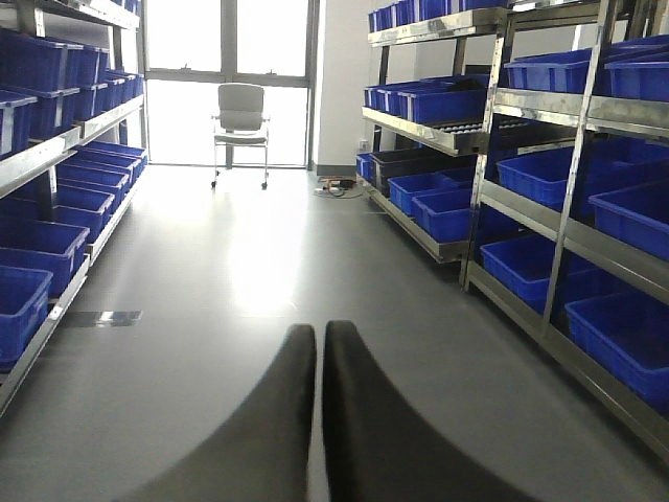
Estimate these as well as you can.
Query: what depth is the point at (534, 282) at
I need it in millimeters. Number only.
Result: 2004
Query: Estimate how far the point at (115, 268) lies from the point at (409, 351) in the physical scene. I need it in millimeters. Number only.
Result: 1559
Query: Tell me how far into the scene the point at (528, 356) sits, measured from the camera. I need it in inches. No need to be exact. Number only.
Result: 77
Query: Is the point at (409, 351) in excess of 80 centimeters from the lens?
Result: Yep
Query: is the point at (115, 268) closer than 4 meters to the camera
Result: Yep
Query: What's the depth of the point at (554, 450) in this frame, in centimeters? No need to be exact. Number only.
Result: 148
